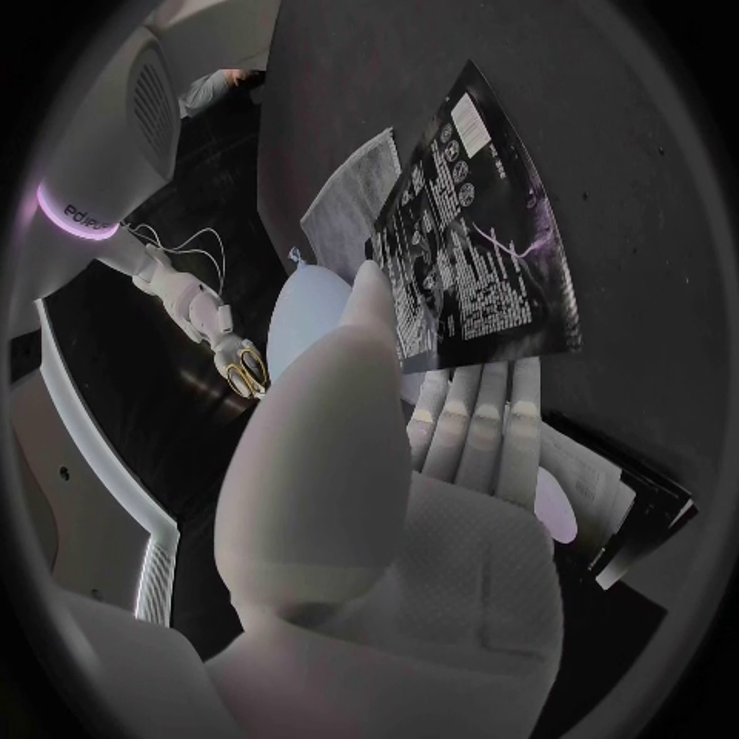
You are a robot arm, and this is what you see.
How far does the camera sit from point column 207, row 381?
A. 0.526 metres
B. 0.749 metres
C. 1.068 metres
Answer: C
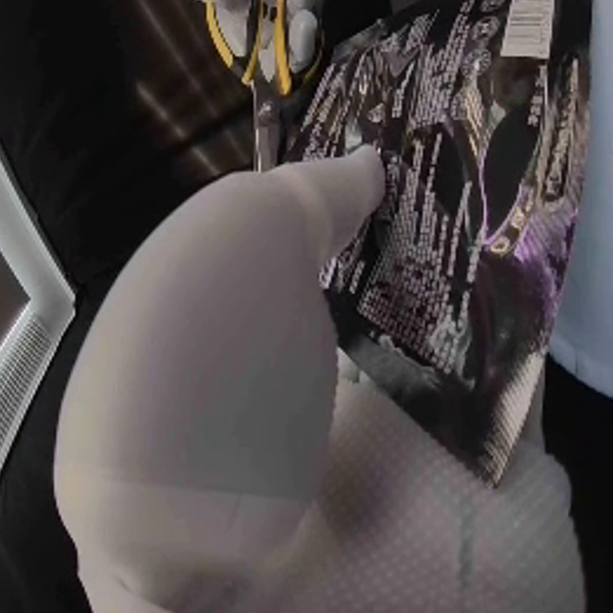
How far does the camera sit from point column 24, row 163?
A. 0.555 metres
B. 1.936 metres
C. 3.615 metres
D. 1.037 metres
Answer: D
